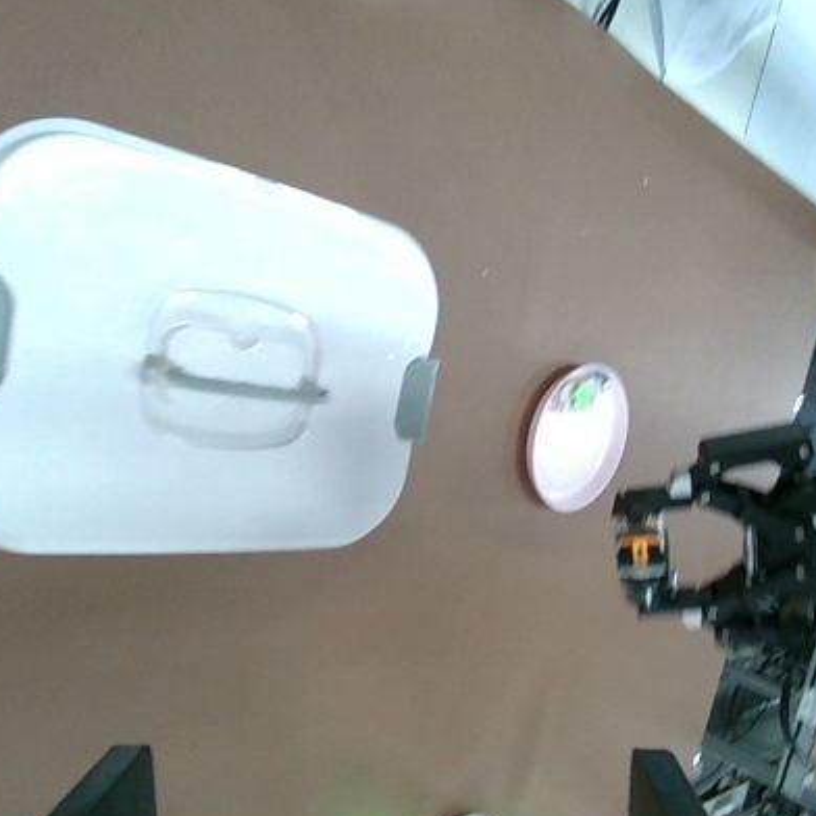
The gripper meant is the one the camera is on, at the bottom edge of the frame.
Does reaching the box at <167, 346> mean moving the hand left or right? -> left
For alignment with the switch at <640, 554>, is a left correction of the hand required? True or false? -> false
From the fingertips, how far forward (along the gripper axis) is the box at <167, 346>? -> 32.3 cm
What's the approach-axis offset to the switch at <640, 554> from the fingertips? -> 29.0 cm
